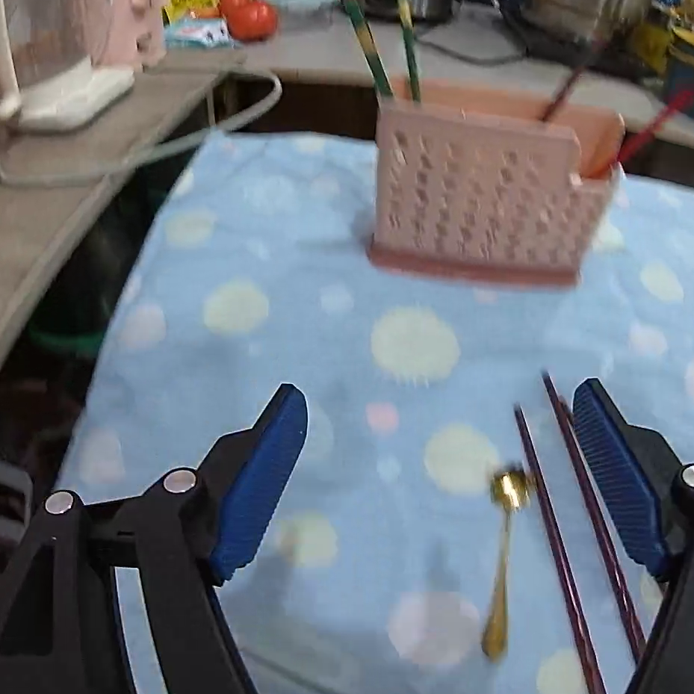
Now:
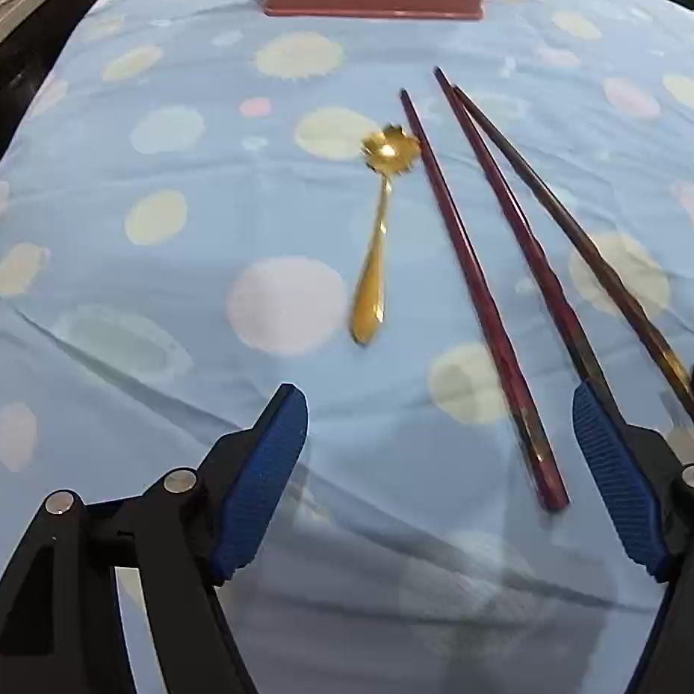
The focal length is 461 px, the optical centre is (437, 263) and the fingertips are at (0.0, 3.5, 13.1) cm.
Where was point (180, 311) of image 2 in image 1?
[346, 631]
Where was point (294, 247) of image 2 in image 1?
[435, 581]
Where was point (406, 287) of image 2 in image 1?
[522, 612]
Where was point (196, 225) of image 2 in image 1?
[347, 556]
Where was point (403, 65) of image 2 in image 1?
[515, 365]
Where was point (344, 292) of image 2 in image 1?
[478, 619]
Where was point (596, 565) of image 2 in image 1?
out of view
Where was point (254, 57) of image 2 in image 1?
[369, 338]
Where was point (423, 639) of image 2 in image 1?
out of view
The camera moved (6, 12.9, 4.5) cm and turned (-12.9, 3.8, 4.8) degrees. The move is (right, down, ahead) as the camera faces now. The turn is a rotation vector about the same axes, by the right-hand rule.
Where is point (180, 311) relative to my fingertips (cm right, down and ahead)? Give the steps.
Same point in image 1: (346, 631)
Lens distortion: too large to triangulate
Estimated depth ≈ 16.8 cm
Right of the camera ≈ -10.6 cm
Down from the camera ≈ 2.0 cm
From the fingertips = (right, down, depth) - fingertips = (-10.6, 2.0, 16.8) - (0.0, 3.5, 13.1) = (-10.6, -1.5, 3.7) cm
Would the fingertips close on that exact spot? no
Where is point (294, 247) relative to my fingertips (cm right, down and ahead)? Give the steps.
Same point in image 1: (435, 581)
Lens distortion: too large to triangulate
Estimated depth ≈ 19.4 cm
Right of the camera ≈ -6.2 cm
Down from the camera ≈ -0.7 cm
From the fingertips = (right, down, depth) - fingertips = (-6.2, -0.7, 19.4) - (0.0, 3.5, 13.1) = (-6.2, -4.2, 6.3) cm
Would the fingertips close on that exact spot? no
